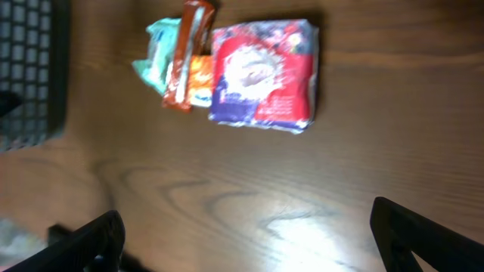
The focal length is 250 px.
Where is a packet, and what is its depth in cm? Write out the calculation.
Pixel: (265, 50)
Endpoints: (261, 127), (266, 21)
Size in pixels = sqrt((266 - 261)**2 + (127 - 21)**2) = 106 px
Actual size ~ 12.4 cm
Depth = focal length * actual size / size in pixels = 250 * 12.4 / 106 = 29.2 cm
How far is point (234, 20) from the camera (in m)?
0.36
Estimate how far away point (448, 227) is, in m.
0.26
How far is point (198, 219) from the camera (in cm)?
40.9
